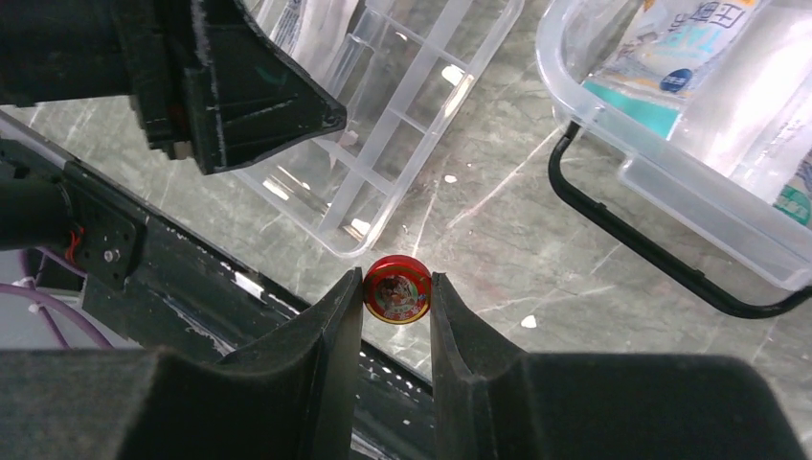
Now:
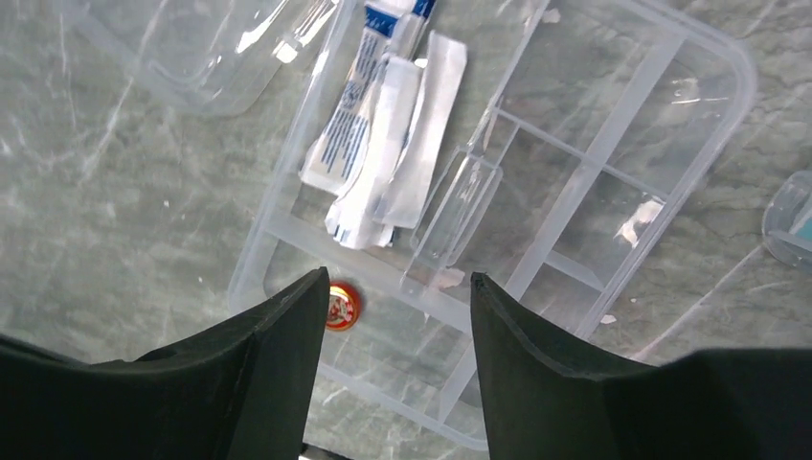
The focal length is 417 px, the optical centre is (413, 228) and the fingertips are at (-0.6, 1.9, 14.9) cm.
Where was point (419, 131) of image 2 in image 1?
[329, 25]
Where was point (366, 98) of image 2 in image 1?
[302, 3]
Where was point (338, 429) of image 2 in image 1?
[266, 254]
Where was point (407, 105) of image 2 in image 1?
[323, 7]
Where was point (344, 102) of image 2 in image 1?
[289, 3]
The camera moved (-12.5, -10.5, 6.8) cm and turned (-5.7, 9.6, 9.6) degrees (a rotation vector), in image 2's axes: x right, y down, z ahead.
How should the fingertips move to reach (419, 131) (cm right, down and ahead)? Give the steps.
In image 1: (329, 25)
Lens distortion: small
With the camera's turn undone = (329, 25) rotated by (5.7, -9.6, -9.6) degrees = (205, -18)
Shift in x = 205 - 419 = -214 px
Pixels from centre = 205 - 413 = -208 px
Depth = (focal length · move right - pixels from centre · move ahead) / shift = (417 · (-12.5) - (-208) · 6.8) / (-214) = (-5212.5 - (-1414.4)) / (-214) = -3798.1 / (-214) = 17.7 cm
Right of the camera = (x - centre x) · depth / focal length = (419 - 413) · 17.7 / 417 = 0.3 cm
Down from the camera = (y - centre y) · depth / focal length = (131 - 228) · 17.7 / 417 = -4.1 cm
From the fingertips = (right, down, depth) - fingertips = (0.3, -4.1, 17.7) - (-0.6, 1.9, 14.9) = (0.9, -6.0, 2.8) cm
Is that point where the fingertips would close? no
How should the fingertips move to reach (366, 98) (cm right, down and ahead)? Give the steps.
In image 1: (302, 3)
Lens distortion: small
With the camera's turn undone = (302, 3) rotated by (5.7, -9.6, -9.6) degrees = (167, -41)
Shift in x = 167 - 366 = -199 px
Pixels from centre = 167 - 413 = -246 px
Depth = (focal length · move right - pixels from centre · move ahead) / shift = (417 · (-12.5) - (-246) · 6.8) / (-199) = (-5212.5 - (-1672.8)) / (-199) = -3539.7 / (-199) = 17.8 cm
Right of the camera = (x - centre x) · depth / focal length = (366 - 413) · 17.8 / 417 = -2.0 cm
Down from the camera = (y - centre y) · depth / focal length = (98 - 228) · 17.8 / 417 = -5.5 cm
From the fingertips = (right, down, depth) - fingertips = (-2.0, -5.5, 17.8) - (-0.6, 1.9, 14.9) = (-1.4, -7.4, 2.9) cm
Is that point where the fingertips would close? no
